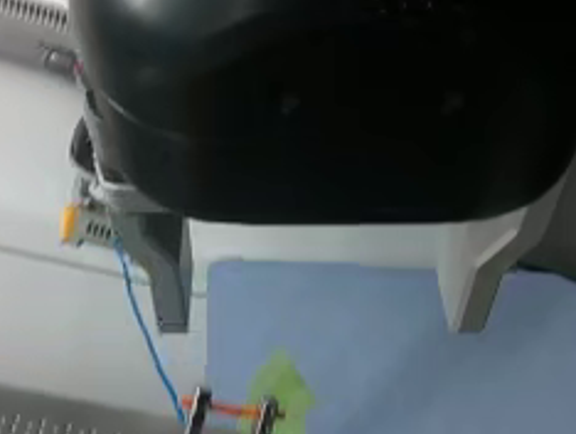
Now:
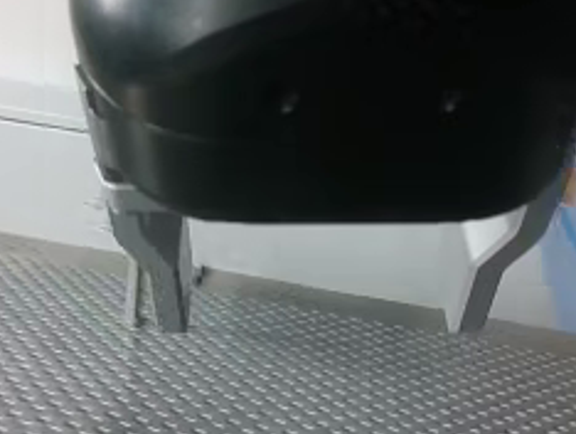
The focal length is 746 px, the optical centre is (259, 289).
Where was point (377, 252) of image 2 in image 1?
[38, 339]
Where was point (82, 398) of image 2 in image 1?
out of view
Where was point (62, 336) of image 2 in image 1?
out of view
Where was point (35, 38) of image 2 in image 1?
out of view
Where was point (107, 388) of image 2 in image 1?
out of view
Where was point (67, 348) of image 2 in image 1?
out of view
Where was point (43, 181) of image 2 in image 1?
out of view
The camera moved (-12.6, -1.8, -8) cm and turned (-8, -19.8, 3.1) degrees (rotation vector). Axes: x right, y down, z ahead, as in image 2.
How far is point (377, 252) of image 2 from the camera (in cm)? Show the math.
In image 1: (38, 339)
Lens distortion: small
Corrected for the turn = (38, 339) rotated by (8, 19.8, -3.1) degrees = (302, 238)
Disparity in x = 302 - 377 = -75 px
Pixels from centre = 302 - 259 = 43 px
Depth = (focal length * move right - pixels from centre * move ahead) / disparity = (746 * (-12.6) - 43 * (-8)) / (-75) = (-9399.6 - (-344)) / (-75) = -9055.6 / (-75) = 120.7 cm
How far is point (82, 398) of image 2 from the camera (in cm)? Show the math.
In image 1: out of view, so can't triangulate
Estimated depth ≈ 52.3 cm
